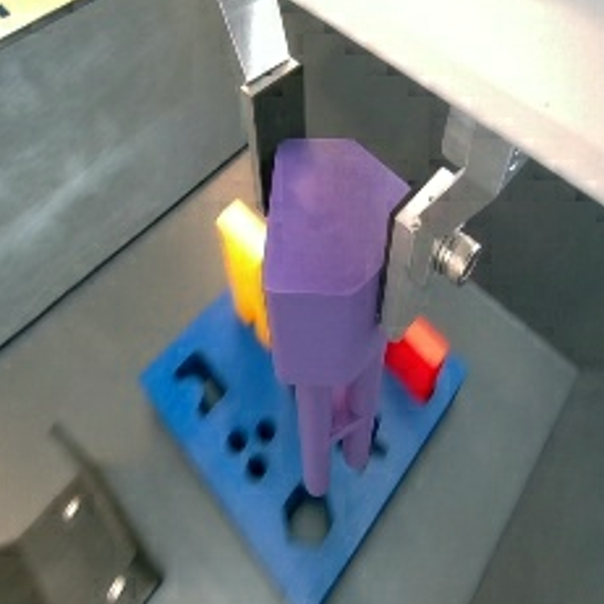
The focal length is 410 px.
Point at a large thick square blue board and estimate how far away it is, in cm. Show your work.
Pixel: (254, 500)
Endpoints: (165, 353), (387, 496)
Size in pixels = √((387 − 165)² + (496 − 353)²) = 264 px
True size ≈ 23.4 cm
Distance from the camera = focal length × true size ÷ size in pixels = 410 × 23.4 ÷ 264 = 36.3 cm
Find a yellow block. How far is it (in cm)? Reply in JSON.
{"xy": [241, 231], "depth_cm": 33.6}
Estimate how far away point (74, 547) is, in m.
0.369
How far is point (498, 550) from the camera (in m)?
0.369
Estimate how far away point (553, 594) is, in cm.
31.3
